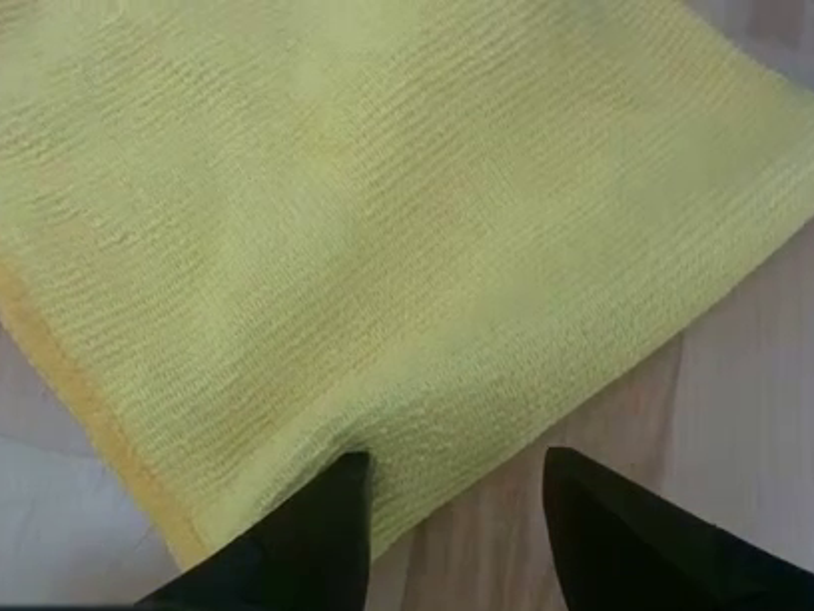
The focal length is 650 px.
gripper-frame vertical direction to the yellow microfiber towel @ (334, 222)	Up.
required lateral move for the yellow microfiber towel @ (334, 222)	Left.
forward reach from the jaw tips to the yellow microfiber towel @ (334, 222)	2.3 centimeters.
